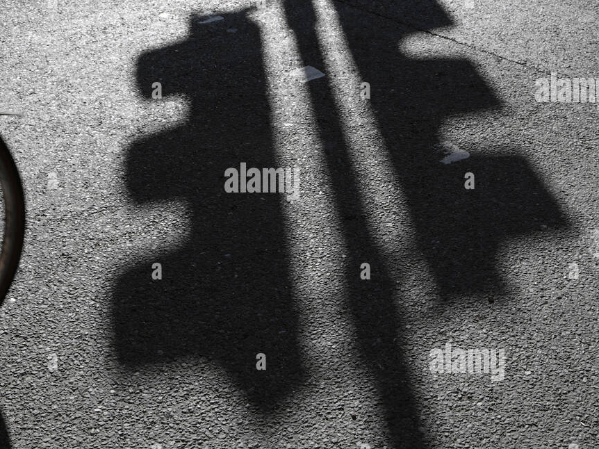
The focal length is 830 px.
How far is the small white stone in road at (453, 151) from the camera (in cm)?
407.8
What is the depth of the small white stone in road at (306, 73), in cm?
481.6
